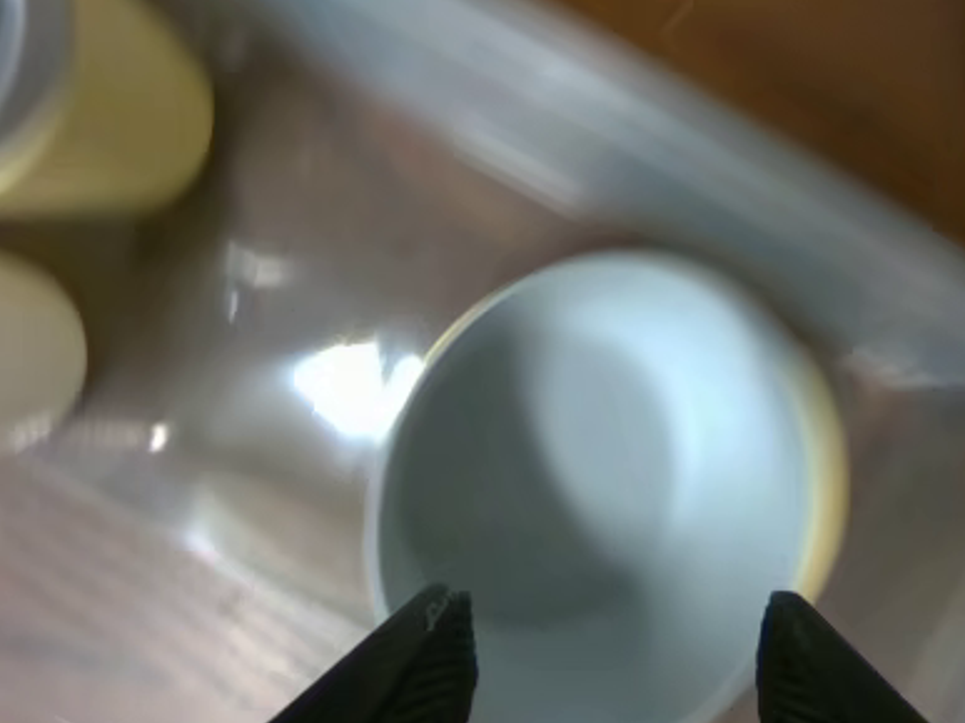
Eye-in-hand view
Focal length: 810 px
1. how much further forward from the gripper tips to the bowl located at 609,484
About 15.1cm.
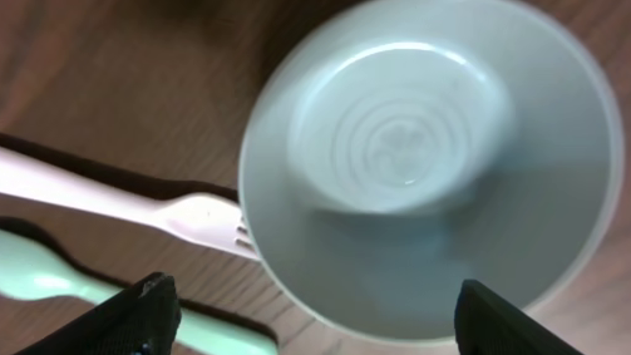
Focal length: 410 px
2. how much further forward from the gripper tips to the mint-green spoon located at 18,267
About 8.2cm.
